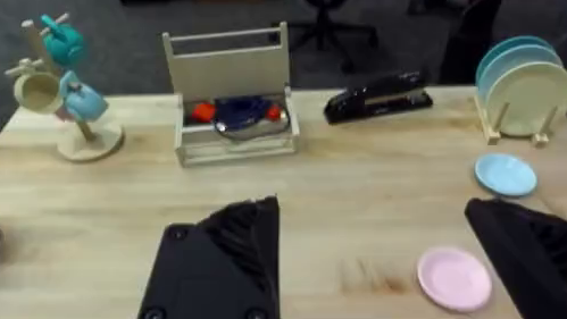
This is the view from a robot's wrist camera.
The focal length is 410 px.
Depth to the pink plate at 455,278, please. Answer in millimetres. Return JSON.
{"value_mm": 472}

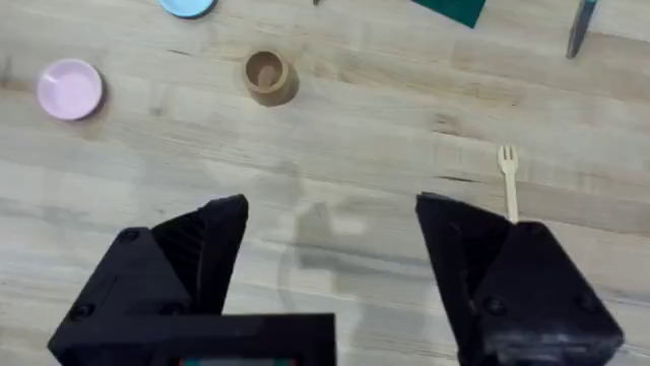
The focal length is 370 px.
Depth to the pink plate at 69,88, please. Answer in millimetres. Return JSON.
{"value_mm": 478}

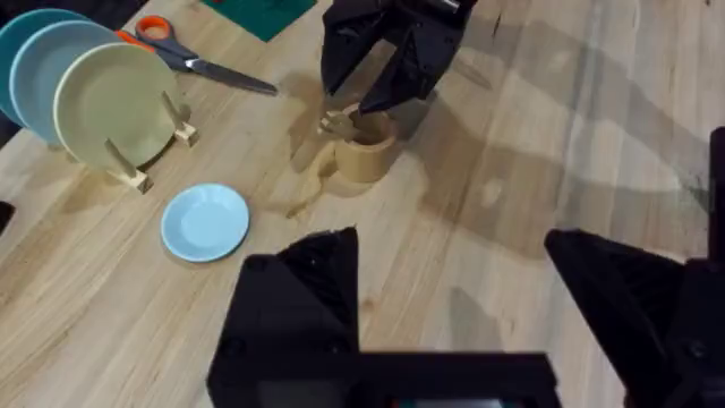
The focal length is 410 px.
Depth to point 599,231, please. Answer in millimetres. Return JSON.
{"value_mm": 414}

